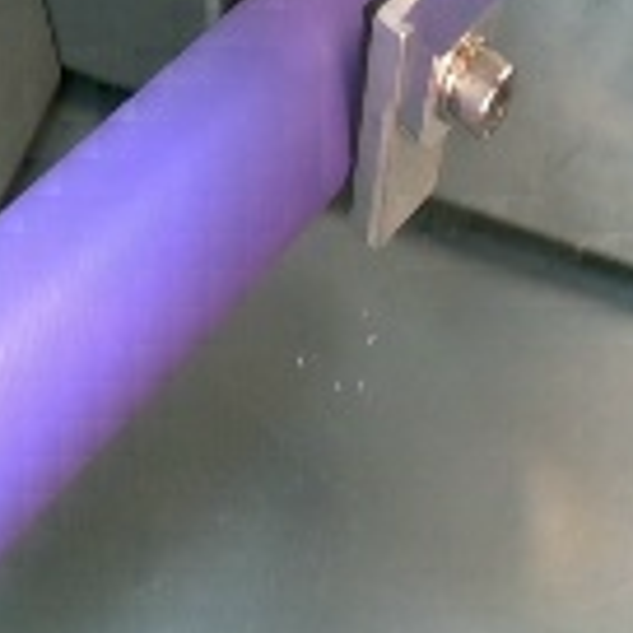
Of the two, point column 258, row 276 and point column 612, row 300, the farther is point column 612, row 300.
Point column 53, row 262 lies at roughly 11.7 cm from the camera.
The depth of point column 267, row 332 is 24.0 cm.
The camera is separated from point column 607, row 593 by 21.7 cm.
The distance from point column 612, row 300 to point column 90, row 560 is 18.1 cm.
